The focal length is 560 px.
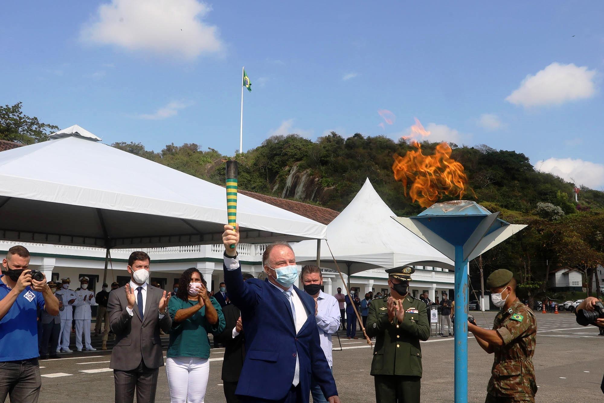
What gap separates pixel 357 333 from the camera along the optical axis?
24844 millimetres

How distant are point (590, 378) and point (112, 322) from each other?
990 centimetres

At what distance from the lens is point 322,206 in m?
66.1

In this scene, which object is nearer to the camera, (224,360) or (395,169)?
(224,360)

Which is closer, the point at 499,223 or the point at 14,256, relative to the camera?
the point at 14,256

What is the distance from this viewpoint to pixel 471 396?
8.98 meters

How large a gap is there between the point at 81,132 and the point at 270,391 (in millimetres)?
11809

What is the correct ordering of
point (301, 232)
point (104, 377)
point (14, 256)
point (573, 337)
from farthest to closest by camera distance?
point (573, 337), point (301, 232), point (104, 377), point (14, 256)

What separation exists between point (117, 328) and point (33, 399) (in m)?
0.87

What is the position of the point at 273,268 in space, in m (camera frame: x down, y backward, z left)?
(0.44, -3.72, 0.19)

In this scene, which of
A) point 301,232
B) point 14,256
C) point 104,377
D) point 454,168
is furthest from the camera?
point 301,232

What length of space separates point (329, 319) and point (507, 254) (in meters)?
60.4

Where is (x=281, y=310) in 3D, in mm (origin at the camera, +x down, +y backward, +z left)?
(703, -3633, 131)

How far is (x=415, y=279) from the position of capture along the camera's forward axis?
159 ft

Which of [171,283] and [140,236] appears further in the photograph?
[171,283]

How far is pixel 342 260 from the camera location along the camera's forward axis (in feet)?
66.5

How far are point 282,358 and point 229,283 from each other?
1.93 ft

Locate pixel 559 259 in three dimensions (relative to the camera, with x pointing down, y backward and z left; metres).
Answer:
(5.88, -57.59, -26.22)

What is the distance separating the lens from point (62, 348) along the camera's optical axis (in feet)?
49.5

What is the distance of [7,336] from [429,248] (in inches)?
736

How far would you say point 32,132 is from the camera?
1695 inches

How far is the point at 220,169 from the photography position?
64250mm

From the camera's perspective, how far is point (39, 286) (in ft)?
15.0
